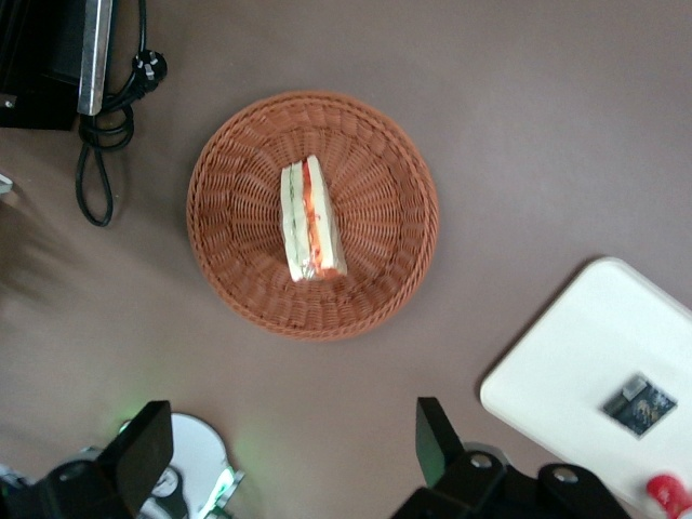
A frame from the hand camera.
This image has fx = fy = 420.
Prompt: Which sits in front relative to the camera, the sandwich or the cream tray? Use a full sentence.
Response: Out of the sandwich and the cream tray, closest to the camera is the sandwich.

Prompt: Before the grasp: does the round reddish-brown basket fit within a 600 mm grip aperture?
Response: yes

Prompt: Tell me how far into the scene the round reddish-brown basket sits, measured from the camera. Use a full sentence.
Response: The distance from the camera to the round reddish-brown basket is 518 mm.

